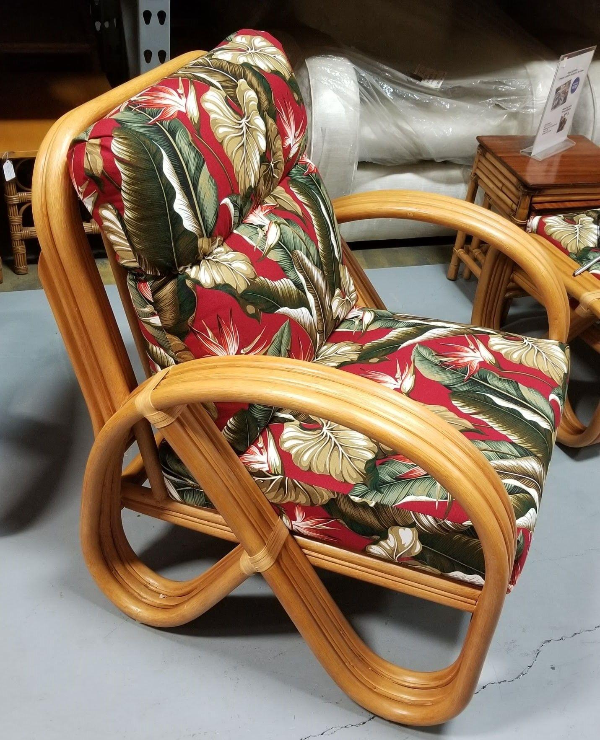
What does the seat cushion at (387, 480) measure across?
=> 0.65 meters
Can you estimate how far the seat cushion at (387, 480) is from the display sign card at (562, 104)?
=> 1.30 meters
What's the overall length of the display sign card?
=> 0.27 meters
the back cushion at (220, 213) or the display sign card nearer to camera
=> the back cushion
